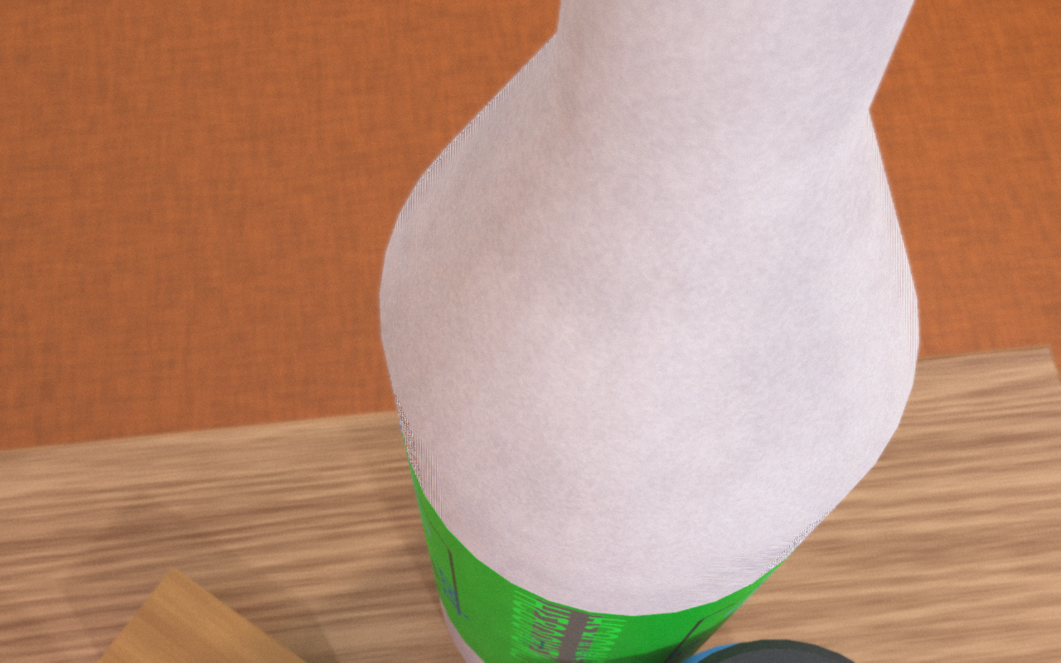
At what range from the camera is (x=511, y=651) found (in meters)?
0.251

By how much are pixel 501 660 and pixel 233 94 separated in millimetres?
1276

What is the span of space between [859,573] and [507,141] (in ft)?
0.815

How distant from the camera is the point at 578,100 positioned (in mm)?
114

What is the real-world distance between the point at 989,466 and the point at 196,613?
0.228m

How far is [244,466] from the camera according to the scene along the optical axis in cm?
35.2

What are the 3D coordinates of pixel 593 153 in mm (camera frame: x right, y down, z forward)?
(6, -17, 117)

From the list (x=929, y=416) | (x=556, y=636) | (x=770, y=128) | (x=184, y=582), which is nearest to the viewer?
(x=770, y=128)

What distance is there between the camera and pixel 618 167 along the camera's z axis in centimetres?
11.5

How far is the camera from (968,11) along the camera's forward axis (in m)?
1.520

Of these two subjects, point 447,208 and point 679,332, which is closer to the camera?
point 679,332

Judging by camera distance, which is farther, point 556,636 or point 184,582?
point 184,582

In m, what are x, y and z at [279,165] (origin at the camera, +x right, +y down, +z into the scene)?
(-0.291, -0.193, 1.407)

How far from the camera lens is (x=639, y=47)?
0.099 metres

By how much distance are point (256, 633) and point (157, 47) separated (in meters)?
1.290

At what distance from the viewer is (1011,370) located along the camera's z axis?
0.370 meters

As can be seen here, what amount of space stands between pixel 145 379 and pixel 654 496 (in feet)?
4.031

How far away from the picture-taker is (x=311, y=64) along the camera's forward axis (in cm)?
146.4

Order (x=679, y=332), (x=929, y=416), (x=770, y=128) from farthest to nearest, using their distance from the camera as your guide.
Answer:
(x=929, y=416) → (x=679, y=332) → (x=770, y=128)

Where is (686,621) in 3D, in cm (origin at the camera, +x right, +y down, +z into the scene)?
(2.6, 4.8, 20.2)

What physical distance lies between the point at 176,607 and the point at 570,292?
219 millimetres

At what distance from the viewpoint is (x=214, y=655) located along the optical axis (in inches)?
12.10

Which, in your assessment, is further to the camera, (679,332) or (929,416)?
(929,416)
